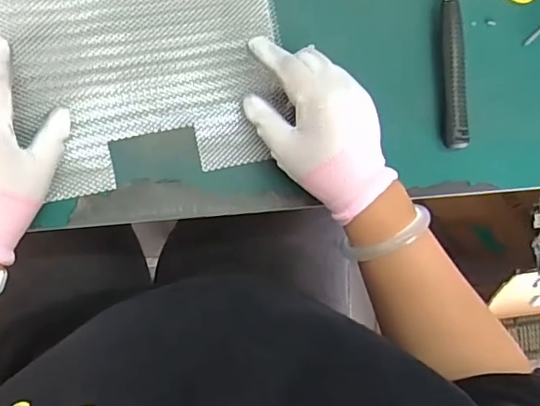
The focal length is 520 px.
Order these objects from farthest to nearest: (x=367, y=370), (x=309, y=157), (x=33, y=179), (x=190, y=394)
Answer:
(x=309, y=157) → (x=33, y=179) → (x=367, y=370) → (x=190, y=394)

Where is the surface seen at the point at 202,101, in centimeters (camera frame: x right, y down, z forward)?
(-6.1, -8.9, 44.9)

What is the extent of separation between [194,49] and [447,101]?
238mm

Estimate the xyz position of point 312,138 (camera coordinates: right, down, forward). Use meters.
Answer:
(0.032, -0.051, 0.418)

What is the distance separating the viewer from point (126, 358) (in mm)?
278

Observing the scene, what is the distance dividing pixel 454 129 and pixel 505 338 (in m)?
0.186

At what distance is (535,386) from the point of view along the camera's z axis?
385 millimetres

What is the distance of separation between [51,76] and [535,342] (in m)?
0.968

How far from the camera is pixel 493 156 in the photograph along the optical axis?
793 mm

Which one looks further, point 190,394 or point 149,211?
point 149,211

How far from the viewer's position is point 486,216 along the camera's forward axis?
1.251 metres

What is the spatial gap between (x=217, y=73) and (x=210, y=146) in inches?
2.53

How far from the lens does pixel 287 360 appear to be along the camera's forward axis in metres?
0.299

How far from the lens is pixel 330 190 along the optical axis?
42.6 centimetres

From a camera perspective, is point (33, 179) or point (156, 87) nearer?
point (33, 179)

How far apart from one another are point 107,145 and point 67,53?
0.082 m

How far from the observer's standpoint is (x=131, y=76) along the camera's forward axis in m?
0.433

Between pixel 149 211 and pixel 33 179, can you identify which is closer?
pixel 33 179

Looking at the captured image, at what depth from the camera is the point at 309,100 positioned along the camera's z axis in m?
0.409

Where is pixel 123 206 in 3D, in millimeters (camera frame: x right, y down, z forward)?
(-127, 3, 434)

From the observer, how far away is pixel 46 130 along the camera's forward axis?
0.389 m

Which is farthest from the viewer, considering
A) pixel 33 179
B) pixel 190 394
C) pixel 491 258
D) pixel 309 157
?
pixel 491 258

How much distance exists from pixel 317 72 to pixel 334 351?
22.0 centimetres
